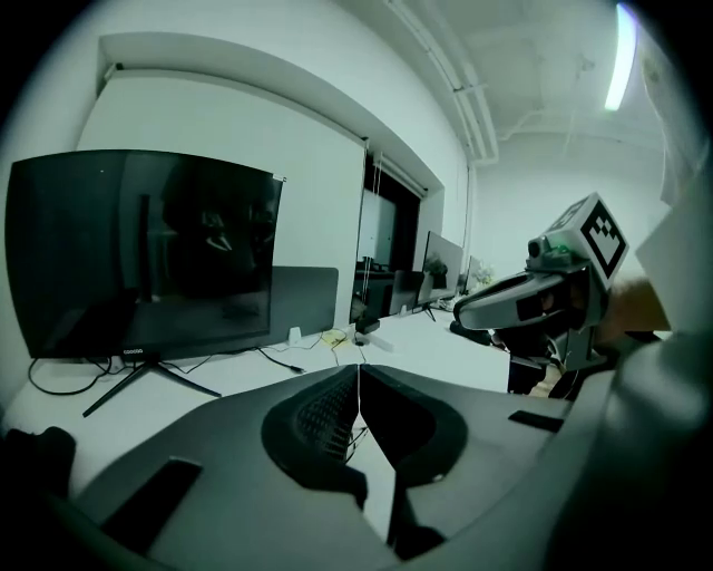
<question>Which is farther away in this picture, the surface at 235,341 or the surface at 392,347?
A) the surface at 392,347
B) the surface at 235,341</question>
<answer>A</answer>
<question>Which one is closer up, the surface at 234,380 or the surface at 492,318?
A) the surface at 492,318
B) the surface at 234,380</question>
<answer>A</answer>
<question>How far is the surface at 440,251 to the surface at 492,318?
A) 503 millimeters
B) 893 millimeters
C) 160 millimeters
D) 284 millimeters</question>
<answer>B</answer>
